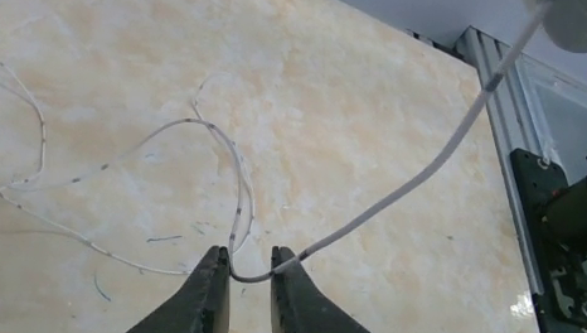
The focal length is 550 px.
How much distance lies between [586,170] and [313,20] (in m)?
0.376

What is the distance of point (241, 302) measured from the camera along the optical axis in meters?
0.351

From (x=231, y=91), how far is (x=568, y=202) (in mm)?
332

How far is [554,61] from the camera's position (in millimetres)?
796

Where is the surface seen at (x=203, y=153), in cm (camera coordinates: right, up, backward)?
(-6.9, 1.0, -40.8)

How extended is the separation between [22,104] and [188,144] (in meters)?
0.119

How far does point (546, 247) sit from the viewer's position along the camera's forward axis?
53.1 centimetres

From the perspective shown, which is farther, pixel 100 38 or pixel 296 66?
pixel 296 66

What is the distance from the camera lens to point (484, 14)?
74.7cm

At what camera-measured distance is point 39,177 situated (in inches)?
13.04

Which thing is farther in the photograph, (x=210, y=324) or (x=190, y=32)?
(x=190, y=32)

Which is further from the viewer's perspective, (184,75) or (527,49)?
(527,49)

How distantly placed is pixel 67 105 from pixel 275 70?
202mm

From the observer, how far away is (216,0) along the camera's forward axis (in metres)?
0.527

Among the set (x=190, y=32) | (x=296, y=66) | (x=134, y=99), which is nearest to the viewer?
(x=134, y=99)

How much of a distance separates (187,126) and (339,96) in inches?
6.85

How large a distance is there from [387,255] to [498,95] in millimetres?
340

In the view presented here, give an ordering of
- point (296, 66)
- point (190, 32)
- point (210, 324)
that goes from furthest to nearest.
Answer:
1. point (296, 66)
2. point (190, 32)
3. point (210, 324)

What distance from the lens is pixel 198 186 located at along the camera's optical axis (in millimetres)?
388

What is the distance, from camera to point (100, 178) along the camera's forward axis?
0.353 metres

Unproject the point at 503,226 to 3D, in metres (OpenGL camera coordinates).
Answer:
(0.200, -0.058, -0.538)

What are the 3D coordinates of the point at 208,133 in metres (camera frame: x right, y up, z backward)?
(-0.067, 0.026, -0.424)

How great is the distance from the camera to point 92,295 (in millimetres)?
305
